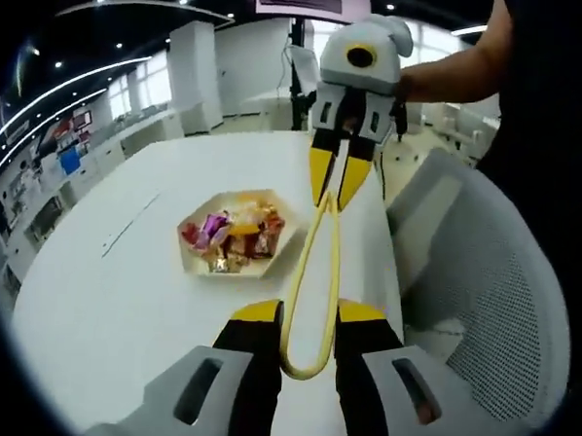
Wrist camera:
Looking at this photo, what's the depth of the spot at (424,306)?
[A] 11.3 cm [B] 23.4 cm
B
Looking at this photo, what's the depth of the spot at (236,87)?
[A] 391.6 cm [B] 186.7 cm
A
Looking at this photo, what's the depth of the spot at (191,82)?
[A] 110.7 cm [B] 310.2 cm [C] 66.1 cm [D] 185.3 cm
B
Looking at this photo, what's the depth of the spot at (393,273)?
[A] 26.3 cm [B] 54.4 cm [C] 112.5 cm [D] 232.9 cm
A
